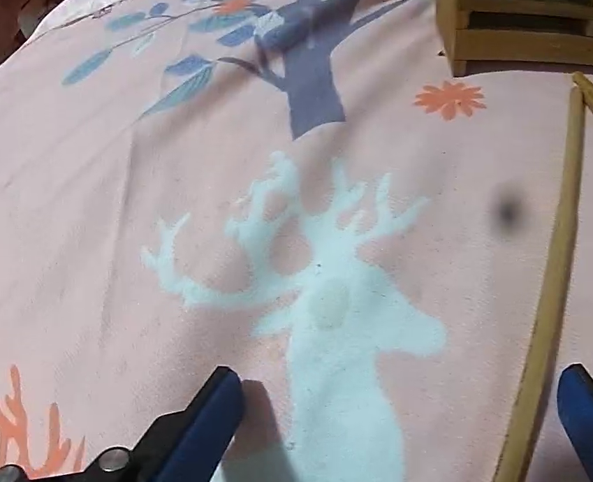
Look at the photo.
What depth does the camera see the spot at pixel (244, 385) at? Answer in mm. 121
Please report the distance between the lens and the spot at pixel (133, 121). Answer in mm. 204
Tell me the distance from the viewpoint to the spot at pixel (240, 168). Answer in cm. 16.8
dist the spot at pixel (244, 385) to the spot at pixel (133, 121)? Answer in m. 0.148
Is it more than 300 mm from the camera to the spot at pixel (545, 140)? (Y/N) N
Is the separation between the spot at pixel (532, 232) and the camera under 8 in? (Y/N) Y
